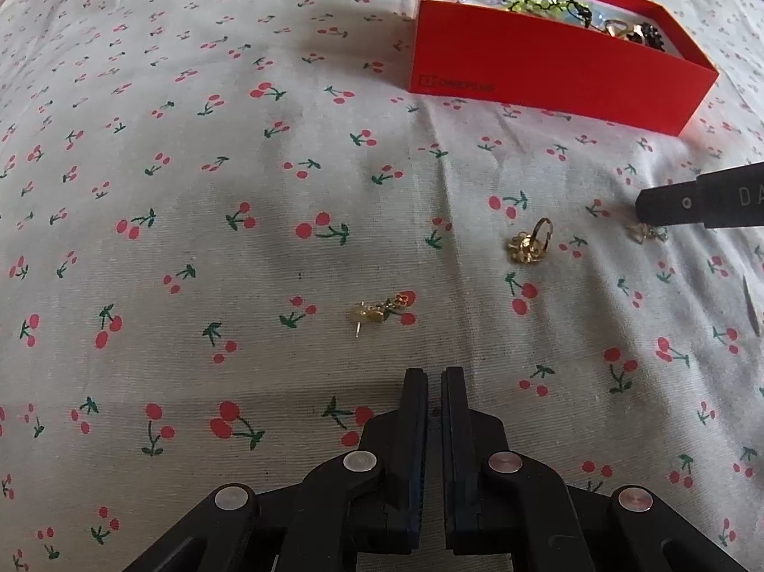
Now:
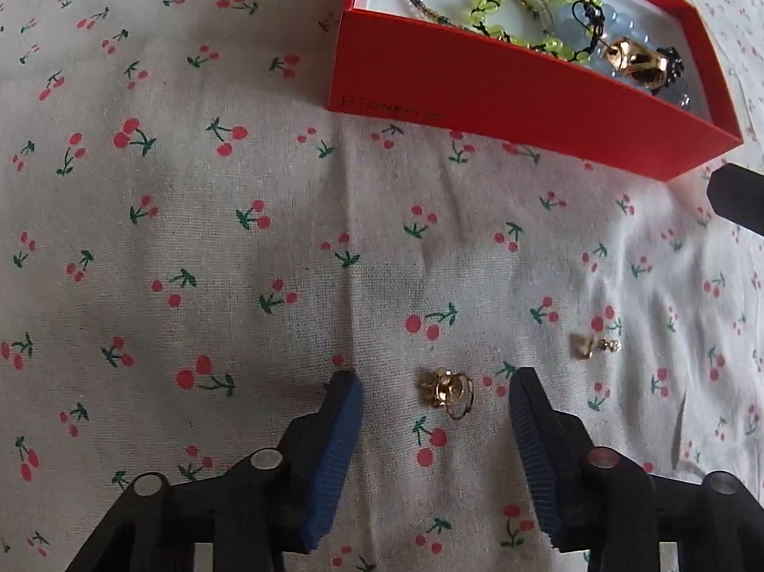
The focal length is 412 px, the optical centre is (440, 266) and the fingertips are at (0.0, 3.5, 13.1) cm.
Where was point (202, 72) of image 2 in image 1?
[313, 66]
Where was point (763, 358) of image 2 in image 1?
out of view
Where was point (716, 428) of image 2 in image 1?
out of view
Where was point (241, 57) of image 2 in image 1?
[340, 60]
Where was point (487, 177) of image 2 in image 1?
[533, 125]
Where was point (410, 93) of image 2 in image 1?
[469, 69]
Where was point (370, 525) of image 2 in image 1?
[473, 366]
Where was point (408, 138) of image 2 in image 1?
[470, 105]
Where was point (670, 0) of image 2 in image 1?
[642, 4]
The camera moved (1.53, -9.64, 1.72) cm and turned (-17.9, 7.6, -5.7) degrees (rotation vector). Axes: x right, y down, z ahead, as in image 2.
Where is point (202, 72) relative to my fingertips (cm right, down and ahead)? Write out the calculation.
In image 1: (313, 66)
Lens distortion: noticeable, but triangulation still works here
Corrected for the turn = (313, 66) rotated by (17.9, -7.6, 5.7) degrees = (242, -169)
Parallax in y = -169 - 72 = -241 px
Pixels from centre = -169 - 266 = -435 px
Depth = (focal length * move down - pixels from centre * move ahead) / parallax = (412 * (-9.64) - (-435) * 1.72) / (-241) = (-3971.68 - (-748.2)) / (-241) = -3223.48 / (-241) = 13.4 cm
Right of the camera ~ -9.7 cm
Down from the camera ~ -7.9 cm
Offset = (right, down, depth) - fingertips = (-9.7, -7.9, 13.4) - (0.0, 3.5, 13.1) = (-9.7, -11.4, 0.3) cm
Would closing now pinch that exact spot? no
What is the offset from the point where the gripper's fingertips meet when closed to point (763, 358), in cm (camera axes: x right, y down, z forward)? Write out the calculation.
In image 1: out of view, so can't triangulate
Depth ~ 19.0 cm
Right of the camera ~ 19.9 cm
Down from the camera ~ 5.6 cm
Offset = (right, down, depth) - fingertips = (19.9, 5.6, 19.0) - (0.0, 3.5, 13.1) = (19.9, 2.1, 5.9) cm
Would closing now pinch that exact spot? no
